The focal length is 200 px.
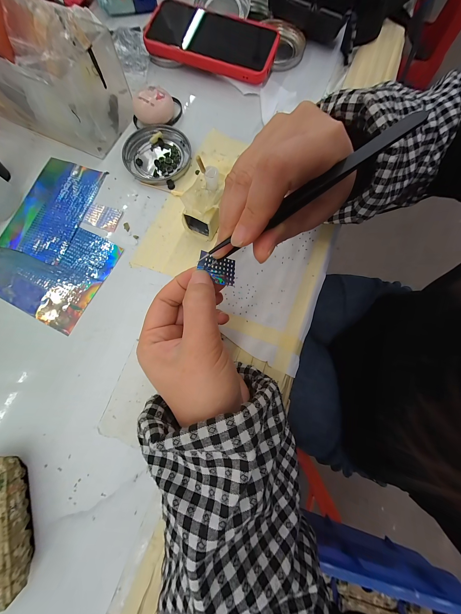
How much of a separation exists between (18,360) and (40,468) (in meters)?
0.102

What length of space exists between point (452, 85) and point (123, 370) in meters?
0.425

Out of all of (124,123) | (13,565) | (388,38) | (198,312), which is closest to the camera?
(198,312)

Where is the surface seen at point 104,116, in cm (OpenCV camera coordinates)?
(-14.5, -21.9, 23.5)

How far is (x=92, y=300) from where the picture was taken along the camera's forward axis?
214 mm

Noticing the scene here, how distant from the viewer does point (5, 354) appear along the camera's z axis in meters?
0.204

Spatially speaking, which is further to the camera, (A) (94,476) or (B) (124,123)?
(B) (124,123)

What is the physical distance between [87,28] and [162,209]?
193mm

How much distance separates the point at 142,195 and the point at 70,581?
0.363 m

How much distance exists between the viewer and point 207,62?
0.850 feet

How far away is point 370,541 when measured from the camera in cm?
37.9

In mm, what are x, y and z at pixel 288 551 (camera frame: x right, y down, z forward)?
(35, 147, 122)

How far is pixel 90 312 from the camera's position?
8.32 inches

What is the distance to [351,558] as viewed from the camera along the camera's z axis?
317 millimetres

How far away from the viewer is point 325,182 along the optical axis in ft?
0.354

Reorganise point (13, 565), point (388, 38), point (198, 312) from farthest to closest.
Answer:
point (388, 38) → point (13, 565) → point (198, 312)

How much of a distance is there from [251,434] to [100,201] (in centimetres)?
28.2

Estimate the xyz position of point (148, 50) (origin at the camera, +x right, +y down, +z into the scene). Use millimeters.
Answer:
(-109, -342, 272)

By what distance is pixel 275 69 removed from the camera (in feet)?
0.923

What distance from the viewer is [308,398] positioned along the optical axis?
29.5cm

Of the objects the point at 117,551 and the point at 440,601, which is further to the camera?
the point at 440,601

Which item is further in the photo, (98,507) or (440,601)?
(440,601)

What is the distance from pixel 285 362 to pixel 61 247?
0.883 feet
